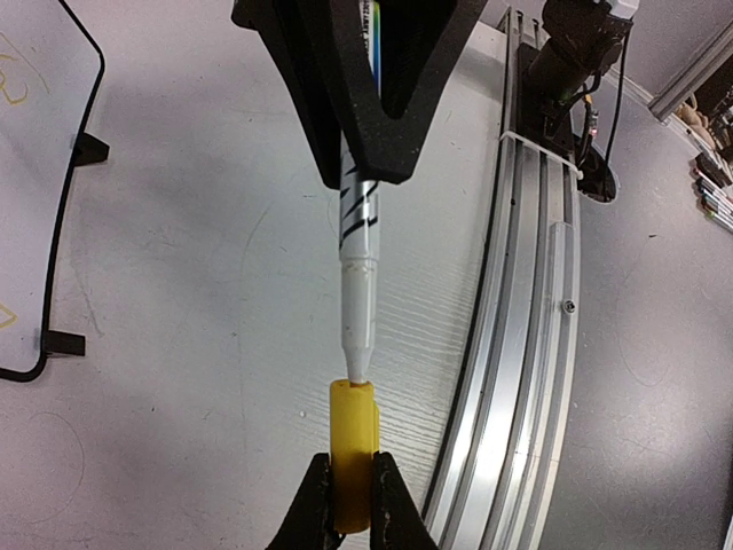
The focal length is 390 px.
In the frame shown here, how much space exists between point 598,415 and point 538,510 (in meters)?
0.092

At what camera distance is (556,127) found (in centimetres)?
37.0

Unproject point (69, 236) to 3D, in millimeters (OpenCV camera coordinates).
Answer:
(-212, -23, 233)

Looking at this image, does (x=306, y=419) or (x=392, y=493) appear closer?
(x=392, y=493)

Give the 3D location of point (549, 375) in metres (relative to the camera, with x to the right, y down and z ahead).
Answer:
(0.142, 0.079, 0.257)

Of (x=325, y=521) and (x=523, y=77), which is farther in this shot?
(x=523, y=77)

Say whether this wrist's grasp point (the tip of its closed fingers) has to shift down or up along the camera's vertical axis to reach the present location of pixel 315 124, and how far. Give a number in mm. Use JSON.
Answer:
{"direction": "up", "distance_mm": 90}

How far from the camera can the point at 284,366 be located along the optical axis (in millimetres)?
236

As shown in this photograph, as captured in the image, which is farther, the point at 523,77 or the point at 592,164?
the point at 523,77

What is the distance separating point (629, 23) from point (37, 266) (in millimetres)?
528

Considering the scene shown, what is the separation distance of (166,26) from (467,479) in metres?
0.506

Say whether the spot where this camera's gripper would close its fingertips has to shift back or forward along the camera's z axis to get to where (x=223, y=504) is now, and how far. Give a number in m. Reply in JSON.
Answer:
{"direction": "forward", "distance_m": 0.099}

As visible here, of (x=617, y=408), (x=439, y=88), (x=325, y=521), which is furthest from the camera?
(x=617, y=408)

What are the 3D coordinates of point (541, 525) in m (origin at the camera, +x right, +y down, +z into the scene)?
(0.128, 0.178, 0.209)

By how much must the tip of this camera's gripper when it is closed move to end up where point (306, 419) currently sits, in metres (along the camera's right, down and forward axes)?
(-0.031, 0.041, 0.132)

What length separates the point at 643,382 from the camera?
0.274 metres

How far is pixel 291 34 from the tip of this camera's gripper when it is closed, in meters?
0.119

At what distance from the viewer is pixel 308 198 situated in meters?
0.288

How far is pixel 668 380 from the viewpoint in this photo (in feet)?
0.926

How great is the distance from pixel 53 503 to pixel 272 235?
0.793ft

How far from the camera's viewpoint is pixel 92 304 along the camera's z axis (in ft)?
0.723

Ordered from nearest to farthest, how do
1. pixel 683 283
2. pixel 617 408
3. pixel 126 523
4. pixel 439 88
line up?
pixel 439 88 < pixel 126 523 < pixel 617 408 < pixel 683 283

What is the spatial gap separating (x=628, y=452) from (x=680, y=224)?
1.046 ft

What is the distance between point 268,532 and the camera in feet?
0.629

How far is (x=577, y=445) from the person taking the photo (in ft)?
0.786

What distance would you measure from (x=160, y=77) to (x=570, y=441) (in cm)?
46.8

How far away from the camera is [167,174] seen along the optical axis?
0.270m
